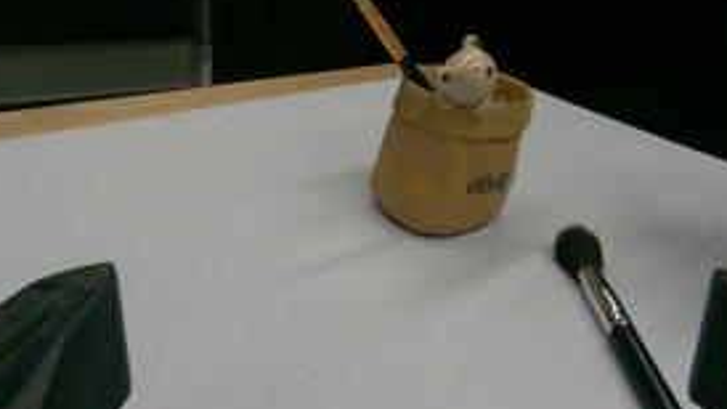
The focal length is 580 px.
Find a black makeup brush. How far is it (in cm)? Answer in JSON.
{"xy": [579, 253], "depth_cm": 30.9}
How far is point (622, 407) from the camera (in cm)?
23.7
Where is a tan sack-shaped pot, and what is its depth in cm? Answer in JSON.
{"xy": [441, 176], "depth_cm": 30.9}
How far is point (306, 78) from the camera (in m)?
0.597
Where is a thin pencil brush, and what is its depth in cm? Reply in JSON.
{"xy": [375, 17], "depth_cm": 29.1}
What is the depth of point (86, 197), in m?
0.319
